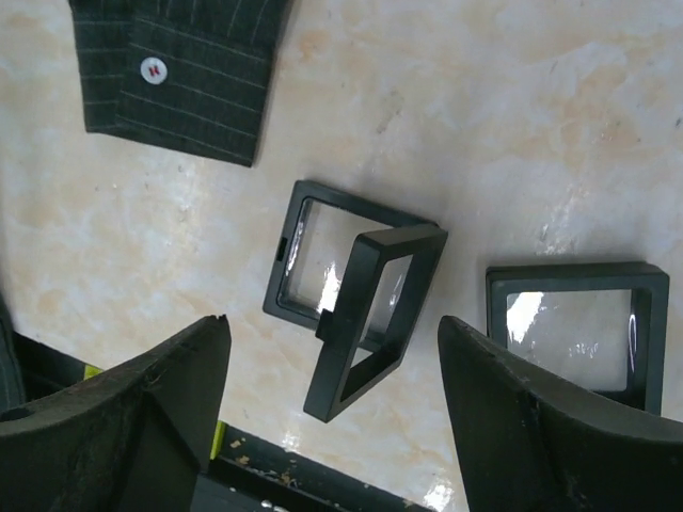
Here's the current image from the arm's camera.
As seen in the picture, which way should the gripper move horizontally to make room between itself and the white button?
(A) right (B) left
(A)
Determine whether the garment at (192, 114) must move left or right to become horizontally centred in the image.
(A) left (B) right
(B)
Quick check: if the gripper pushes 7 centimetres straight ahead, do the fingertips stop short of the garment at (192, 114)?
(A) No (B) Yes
(B)
